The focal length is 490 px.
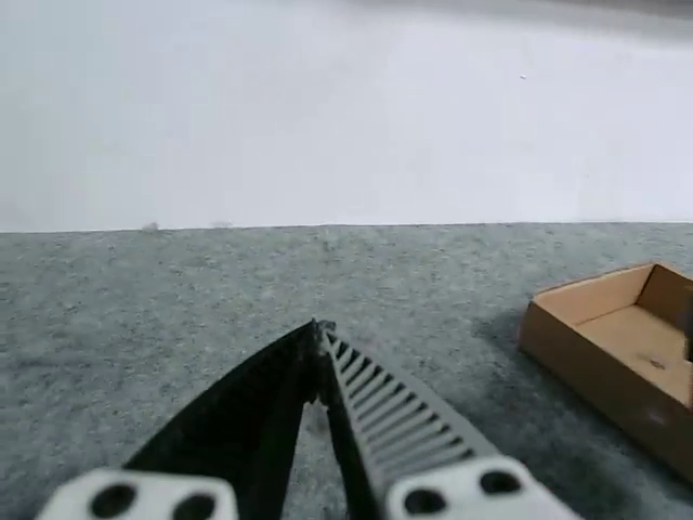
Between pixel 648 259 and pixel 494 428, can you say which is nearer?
pixel 494 428

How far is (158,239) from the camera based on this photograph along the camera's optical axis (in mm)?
419

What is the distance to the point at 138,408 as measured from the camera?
263 mm

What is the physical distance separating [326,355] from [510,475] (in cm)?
5.4

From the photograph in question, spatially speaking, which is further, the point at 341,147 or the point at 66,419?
the point at 341,147

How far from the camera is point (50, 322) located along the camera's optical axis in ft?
1.032

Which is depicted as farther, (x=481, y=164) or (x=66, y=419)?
(x=481, y=164)

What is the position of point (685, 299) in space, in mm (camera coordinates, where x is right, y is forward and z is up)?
(266, 385, -30)

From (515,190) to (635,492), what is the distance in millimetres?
337

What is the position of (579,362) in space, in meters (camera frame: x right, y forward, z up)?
(0.145, 0.306, -0.063)

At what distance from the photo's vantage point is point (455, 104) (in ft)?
1.493

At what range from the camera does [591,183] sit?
546mm

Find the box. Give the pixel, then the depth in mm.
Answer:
[617,337], 364 mm

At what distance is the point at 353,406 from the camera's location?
0.102 m

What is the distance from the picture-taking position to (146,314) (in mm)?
332

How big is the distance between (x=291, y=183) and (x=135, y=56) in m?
0.159

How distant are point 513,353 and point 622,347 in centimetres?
8.5

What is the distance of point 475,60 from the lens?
439mm
